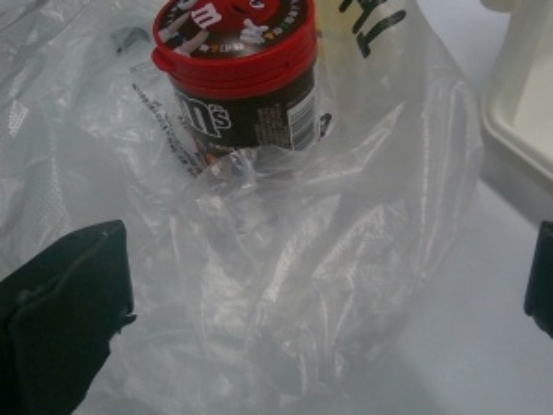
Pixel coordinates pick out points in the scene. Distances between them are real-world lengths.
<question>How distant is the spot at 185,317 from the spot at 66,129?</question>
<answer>roughly 9.1 centimetres</answer>
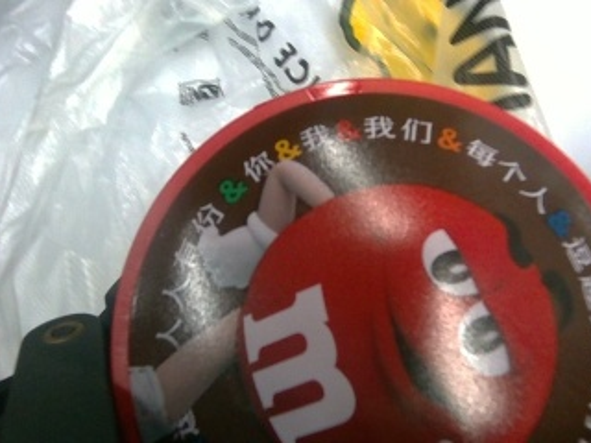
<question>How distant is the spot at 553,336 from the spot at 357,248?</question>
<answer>roughly 3.3 centimetres</answer>
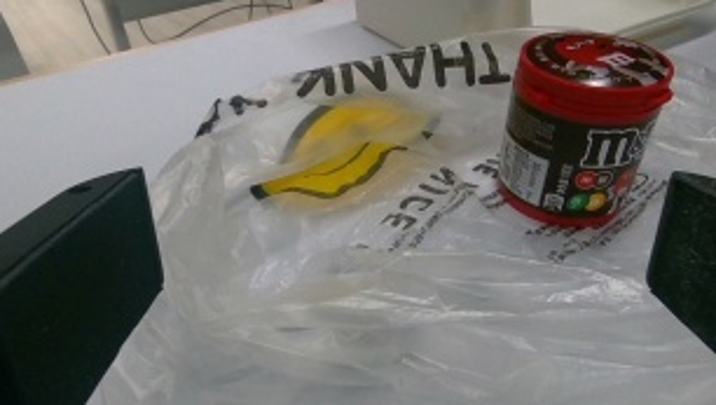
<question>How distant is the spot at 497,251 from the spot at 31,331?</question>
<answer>roughly 18.2 centimetres</answer>
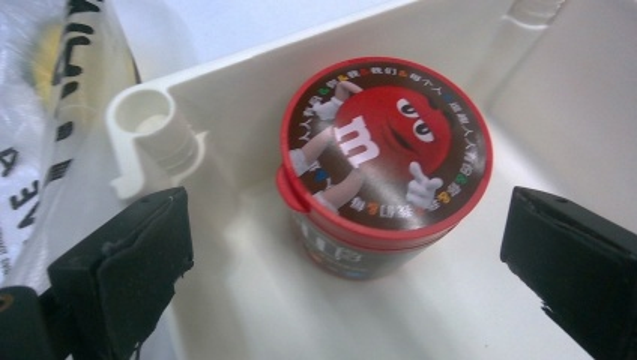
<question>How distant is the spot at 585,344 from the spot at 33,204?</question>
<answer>roughly 22.2 centimetres</answer>
